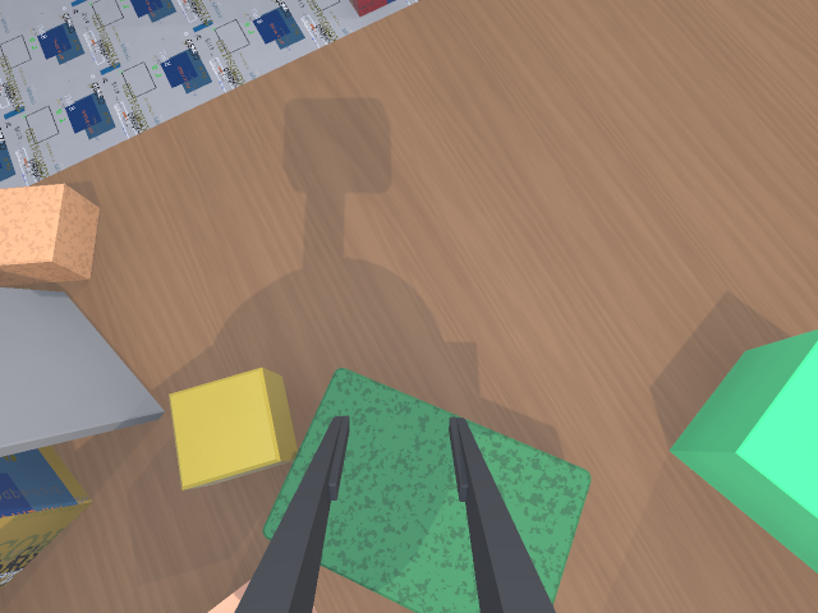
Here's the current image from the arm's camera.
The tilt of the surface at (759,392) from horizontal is 90 degrees.
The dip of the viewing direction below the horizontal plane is 74 degrees.
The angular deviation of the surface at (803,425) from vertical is 90 degrees.
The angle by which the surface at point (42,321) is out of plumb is 18 degrees.
